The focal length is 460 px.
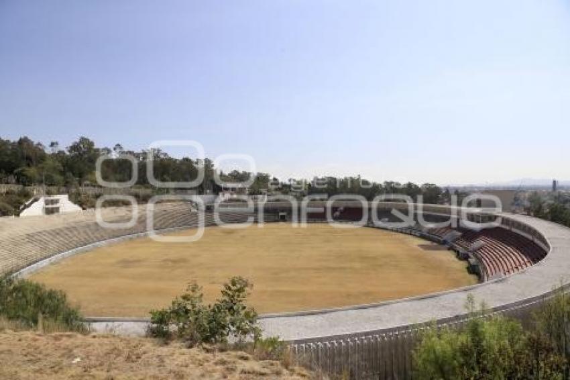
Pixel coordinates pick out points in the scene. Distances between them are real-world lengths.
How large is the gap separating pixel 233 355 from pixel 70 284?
59.8 ft

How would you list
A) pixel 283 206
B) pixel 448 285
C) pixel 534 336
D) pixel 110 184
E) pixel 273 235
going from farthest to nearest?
pixel 110 184, pixel 283 206, pixel 273 235, pixel 448 285, pixel 534 336

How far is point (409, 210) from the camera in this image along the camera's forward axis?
49562 mm

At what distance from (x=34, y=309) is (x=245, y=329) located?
5217mm

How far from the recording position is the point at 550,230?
26641mm

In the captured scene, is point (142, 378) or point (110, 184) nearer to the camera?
point (142, 378)

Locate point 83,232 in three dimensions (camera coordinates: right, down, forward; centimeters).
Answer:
(-1612, 341, 3691)

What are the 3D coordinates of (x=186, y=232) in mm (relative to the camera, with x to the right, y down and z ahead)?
(-9794, 4216, 45688)

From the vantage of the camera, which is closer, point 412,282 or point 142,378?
point 142,378

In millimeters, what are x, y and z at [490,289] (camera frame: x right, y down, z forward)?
(6354, 3079, 14266)

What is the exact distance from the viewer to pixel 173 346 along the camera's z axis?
876cm

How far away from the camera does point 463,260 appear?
2934cm

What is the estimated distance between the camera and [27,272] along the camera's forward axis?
26.1 meters

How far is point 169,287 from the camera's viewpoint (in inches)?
885

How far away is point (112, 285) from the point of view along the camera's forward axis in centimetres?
2317

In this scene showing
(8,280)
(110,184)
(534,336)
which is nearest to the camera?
(534,336)

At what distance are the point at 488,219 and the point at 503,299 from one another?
977 inches

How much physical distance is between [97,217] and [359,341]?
3575 cm

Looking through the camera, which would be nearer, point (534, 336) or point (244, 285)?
point (534, 336)

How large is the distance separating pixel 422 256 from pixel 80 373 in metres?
27.0

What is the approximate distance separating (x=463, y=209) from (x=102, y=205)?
1500 inches

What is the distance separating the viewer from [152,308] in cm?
1825

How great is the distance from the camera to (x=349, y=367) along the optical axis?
9.56m
